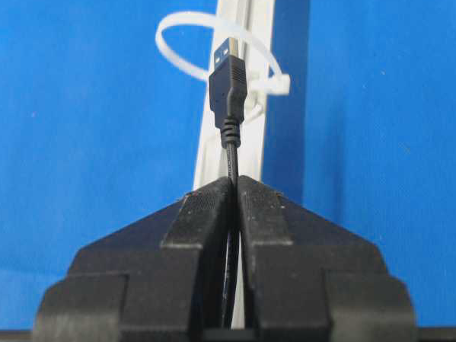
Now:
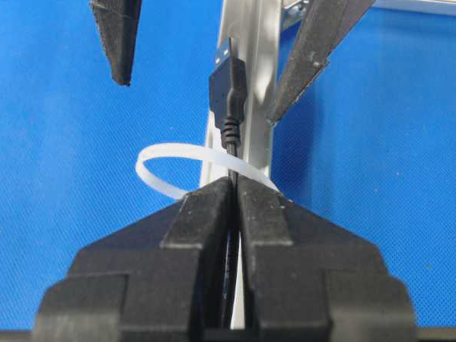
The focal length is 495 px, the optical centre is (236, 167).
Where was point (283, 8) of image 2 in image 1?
out of view
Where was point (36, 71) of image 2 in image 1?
out of view
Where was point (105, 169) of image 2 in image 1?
[124, 68]
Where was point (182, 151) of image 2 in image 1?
[196, 19]
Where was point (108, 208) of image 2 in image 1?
[128, 99]
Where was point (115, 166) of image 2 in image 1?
[133, 66]
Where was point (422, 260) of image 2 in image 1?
[403, 144]
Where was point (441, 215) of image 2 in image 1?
[421, 107]
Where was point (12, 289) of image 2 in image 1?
[46, 163]
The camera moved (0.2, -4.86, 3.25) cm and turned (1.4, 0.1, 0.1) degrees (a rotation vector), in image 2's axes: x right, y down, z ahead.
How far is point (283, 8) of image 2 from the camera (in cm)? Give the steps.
Same point in image 1: out of view, so can't triangulate
Estimated depth ≈ 25.5 cm
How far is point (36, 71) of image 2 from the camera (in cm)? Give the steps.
Same point in image 1: out of view, so can't triangulate
Estimated depth ≈ 26.3 cm
